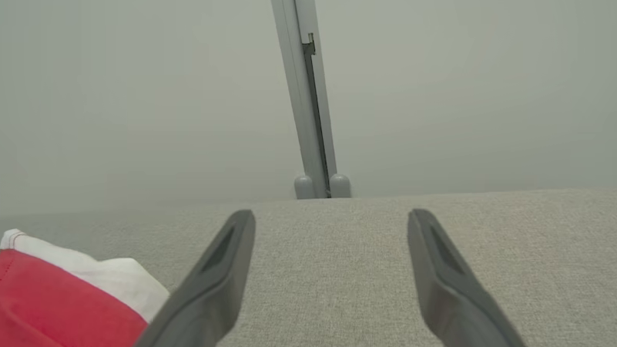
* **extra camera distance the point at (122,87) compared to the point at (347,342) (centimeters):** 51.7
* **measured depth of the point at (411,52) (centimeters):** 62.1
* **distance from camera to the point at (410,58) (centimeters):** 62.6
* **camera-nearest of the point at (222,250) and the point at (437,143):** point at (222,250)
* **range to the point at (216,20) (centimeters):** 66.0
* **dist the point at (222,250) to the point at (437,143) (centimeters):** 64.8
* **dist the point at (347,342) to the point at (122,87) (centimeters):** 69.8
